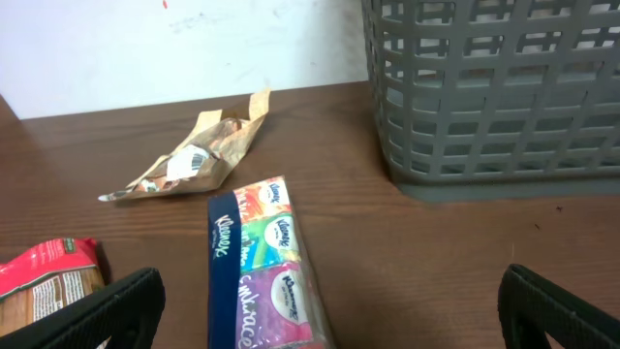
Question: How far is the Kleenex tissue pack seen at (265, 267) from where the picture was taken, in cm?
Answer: 21.5 cm

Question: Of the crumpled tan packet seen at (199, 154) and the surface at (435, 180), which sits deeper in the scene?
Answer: the crumpled tan packet seen at (199, 154)

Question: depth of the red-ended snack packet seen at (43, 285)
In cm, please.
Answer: 25.2 cm

